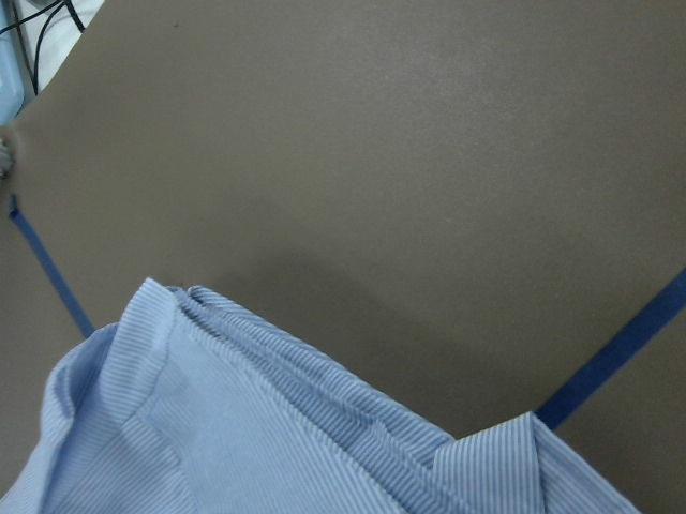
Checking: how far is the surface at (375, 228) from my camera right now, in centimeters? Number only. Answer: 24.9
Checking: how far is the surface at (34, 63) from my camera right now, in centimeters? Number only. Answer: 56.1
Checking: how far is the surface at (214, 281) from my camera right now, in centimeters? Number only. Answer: 28.5
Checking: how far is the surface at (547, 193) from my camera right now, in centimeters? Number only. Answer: 21.7
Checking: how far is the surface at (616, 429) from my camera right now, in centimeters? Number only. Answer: 19.2
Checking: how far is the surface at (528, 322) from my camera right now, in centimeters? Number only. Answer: 21.2
